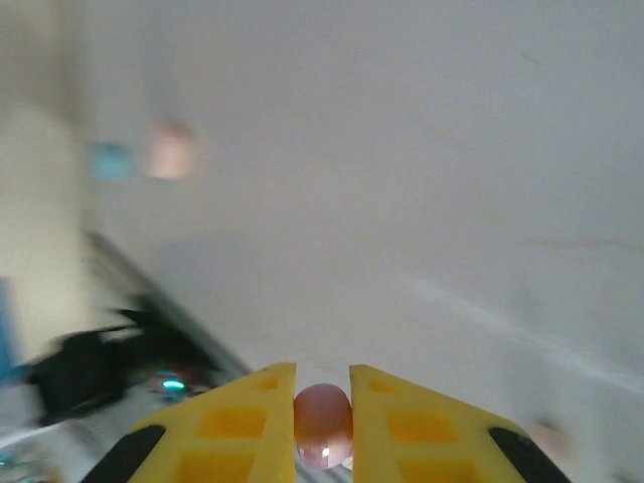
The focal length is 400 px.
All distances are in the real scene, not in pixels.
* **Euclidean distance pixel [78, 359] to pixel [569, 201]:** 45.8 cm.
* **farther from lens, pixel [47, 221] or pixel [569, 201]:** Pixel [47, 221].
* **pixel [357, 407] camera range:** 7.1 cm.
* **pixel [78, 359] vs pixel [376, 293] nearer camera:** Pixel [376, 293].
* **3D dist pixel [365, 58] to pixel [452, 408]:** 21.2 cm.
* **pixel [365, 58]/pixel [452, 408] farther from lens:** Pixel [365, 58].
